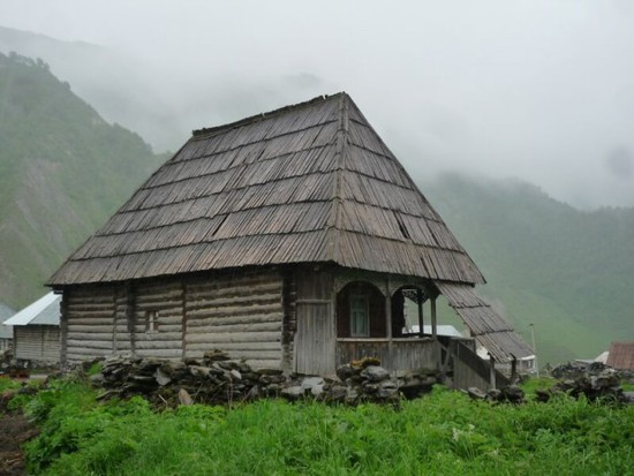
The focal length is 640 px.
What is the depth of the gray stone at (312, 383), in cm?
1086.7
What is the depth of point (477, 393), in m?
11.043
